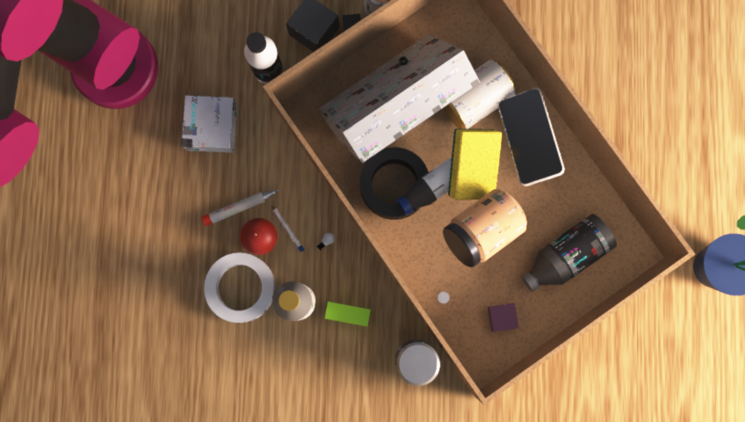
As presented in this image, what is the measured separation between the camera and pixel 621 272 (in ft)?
4.843

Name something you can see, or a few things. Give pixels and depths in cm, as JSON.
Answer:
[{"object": "phone", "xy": [531, 137], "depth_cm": 141.8}, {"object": "pencil", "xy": [287, 229], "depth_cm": 148.2}]

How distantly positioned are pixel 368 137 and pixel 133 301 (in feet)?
1.601

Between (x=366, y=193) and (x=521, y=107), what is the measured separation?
287 mm

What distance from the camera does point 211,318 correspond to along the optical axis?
1473 mm

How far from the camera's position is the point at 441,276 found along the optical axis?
1.476 metres

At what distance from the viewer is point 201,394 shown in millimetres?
1458

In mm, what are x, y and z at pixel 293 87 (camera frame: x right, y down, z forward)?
(-132, -206, 1479)

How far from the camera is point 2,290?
1.479 meters

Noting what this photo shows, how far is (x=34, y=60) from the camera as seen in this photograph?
1524 millimetres

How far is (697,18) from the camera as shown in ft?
5.016

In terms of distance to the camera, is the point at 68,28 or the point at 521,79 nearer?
the point at 68,28

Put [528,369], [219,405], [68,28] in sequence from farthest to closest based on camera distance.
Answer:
[219,405] → [528,369] → [68,28]

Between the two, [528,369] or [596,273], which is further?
[596,273]

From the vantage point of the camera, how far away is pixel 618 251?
148.0 centimetres

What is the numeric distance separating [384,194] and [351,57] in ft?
0.801

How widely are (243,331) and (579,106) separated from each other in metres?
0.657

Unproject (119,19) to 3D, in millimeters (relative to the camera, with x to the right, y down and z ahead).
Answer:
(-382, -289, 1337)
